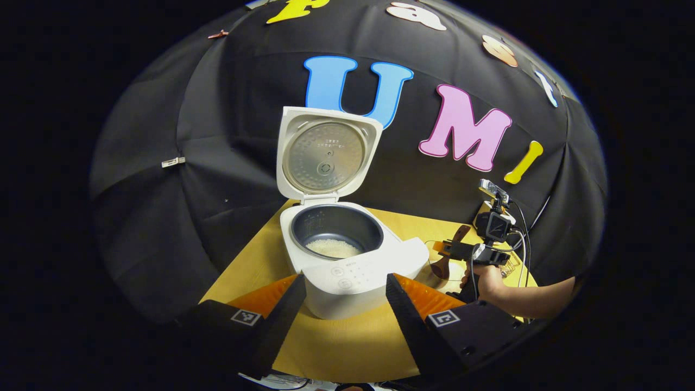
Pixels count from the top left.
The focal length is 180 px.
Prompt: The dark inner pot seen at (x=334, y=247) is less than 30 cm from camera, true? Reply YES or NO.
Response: NO

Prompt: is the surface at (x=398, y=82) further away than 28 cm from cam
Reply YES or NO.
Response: YES

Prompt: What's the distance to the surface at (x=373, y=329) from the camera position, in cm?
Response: about 25.8 cm

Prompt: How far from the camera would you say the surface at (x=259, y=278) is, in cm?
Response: about 33.6 cm

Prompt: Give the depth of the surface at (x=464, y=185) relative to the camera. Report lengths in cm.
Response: about 61.1 cm

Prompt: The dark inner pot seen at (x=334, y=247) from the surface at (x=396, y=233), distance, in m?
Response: about 0.290 m

